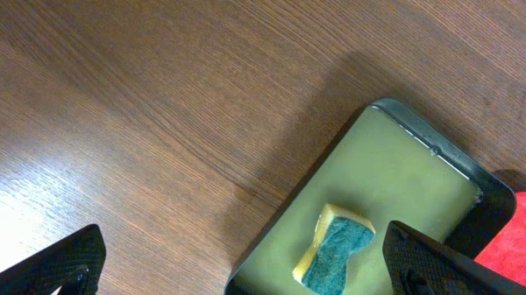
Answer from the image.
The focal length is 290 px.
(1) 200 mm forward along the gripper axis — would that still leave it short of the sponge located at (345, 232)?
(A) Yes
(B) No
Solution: B
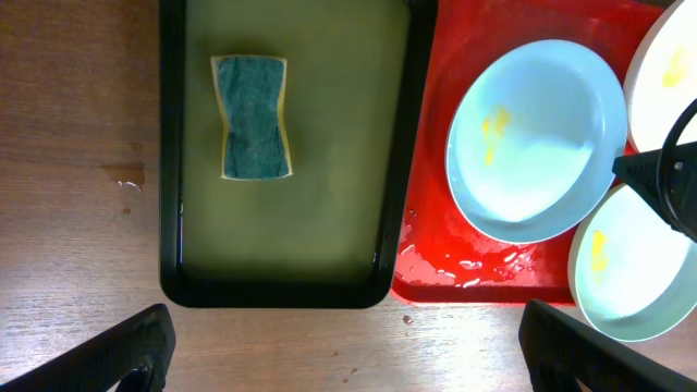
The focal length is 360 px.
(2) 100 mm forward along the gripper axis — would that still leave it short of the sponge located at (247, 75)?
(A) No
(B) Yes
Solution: B
